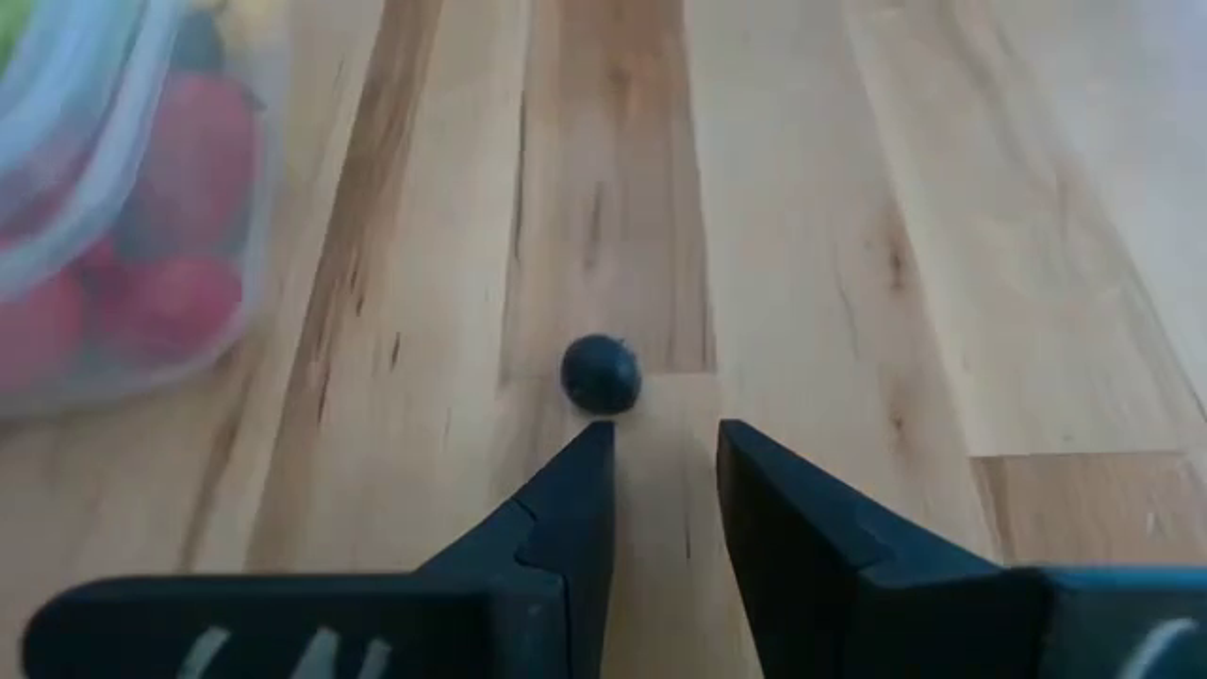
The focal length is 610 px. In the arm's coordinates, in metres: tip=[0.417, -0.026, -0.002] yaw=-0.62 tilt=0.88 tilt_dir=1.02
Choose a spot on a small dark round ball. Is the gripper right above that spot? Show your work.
Small dark round ball: pixel (600, 374)
Where the gripper would land: (673, 466)
Gap right in the image ≈ -0.013 m
Gap up in the image ≈ 0.015 m
Image right, in the arm's axes = (cos(yaw), sin(yaw)) = (cos(-0.62), sin(-0.62)) = (0.814, -0.581)
Image up, in the arm's axes = (-sin(yaw), cos(yaw)) = (0.581, 0.814)
Move = gap right × image right + gap up × image up = -0.013 × (0.814, -0.581) + 0.015 × (0.581, 0.814) = (-0.002, 0.020) m
Target = tip + move = (0.417, -0.026) + (-0.002, 0.020) = (0.415, -0.006) m
Length of the move = √((-0.002)² + 0.020²) = 0.02010 m
Lined up (within 0.02 m)? 0.02010 ≥ 0.02, so no
